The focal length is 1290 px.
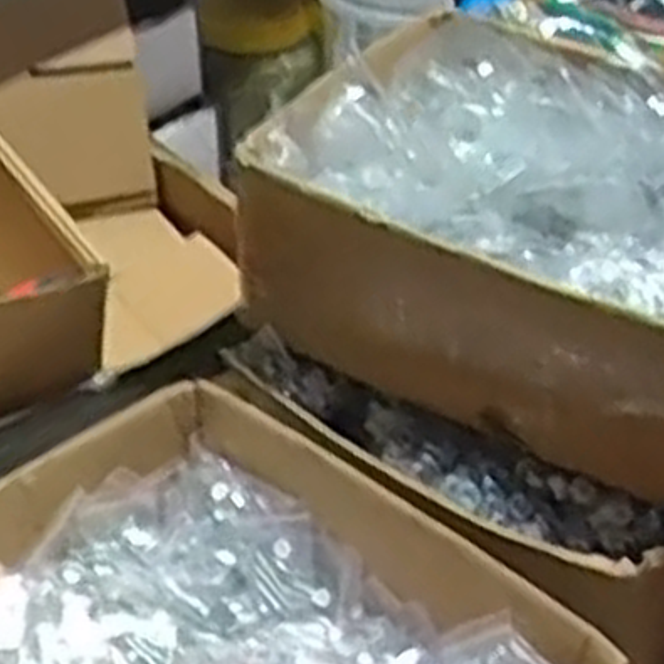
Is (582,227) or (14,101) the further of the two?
(14,101)

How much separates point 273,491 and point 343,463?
55mm

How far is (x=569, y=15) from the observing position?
1.185m

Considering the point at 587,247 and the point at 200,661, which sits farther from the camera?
the point at 587,247

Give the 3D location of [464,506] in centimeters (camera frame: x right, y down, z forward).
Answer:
(7.4, 9.8, 71.3)

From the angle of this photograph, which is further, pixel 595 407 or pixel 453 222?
pixel 453 222

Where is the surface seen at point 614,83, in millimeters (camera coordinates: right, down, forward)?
(186, -164, 840)

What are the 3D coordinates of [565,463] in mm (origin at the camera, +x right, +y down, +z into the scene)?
(132, 74, 719)

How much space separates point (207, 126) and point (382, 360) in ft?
1.301

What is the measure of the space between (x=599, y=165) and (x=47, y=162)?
41.6 cm

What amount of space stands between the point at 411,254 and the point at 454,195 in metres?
0.075

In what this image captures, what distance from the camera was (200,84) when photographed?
3.629 feet

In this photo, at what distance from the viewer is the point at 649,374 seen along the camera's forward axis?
0.646 meters

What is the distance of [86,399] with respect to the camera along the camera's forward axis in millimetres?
786

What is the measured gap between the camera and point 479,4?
1.186m

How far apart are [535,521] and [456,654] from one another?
0.084 metres

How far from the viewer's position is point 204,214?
98.6 centimetres

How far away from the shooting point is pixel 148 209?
99.9cm

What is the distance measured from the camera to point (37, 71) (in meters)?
0.947

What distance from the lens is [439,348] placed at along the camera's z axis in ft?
2.388

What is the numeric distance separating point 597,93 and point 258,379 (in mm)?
290

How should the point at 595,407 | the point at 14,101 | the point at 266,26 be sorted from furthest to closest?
1. the point at 266,26
2. the point at 14,101
3. the point at 595,407

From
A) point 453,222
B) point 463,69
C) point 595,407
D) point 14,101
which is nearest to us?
point 595,407
